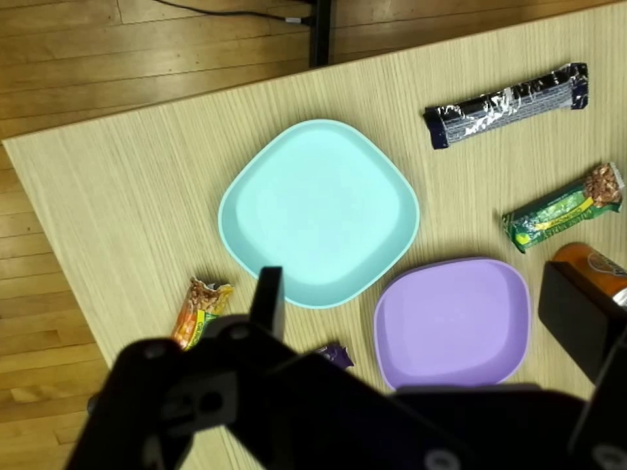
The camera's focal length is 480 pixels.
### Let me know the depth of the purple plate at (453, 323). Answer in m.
It's roughly 0.583 m from the lens.

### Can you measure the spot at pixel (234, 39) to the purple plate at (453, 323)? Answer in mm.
856 mm or so.

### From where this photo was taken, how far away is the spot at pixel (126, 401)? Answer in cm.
9.1 cm from the camera.

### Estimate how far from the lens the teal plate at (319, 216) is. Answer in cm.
About 52.0 cm.

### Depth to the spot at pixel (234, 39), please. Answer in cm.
The spot at pixel (234, 39) sits about 111.6 cm away.

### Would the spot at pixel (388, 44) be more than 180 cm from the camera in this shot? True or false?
False.

